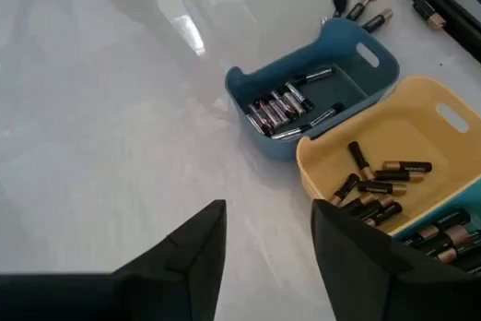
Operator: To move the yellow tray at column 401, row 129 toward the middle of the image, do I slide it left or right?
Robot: left
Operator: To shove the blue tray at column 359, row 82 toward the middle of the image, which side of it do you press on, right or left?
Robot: right
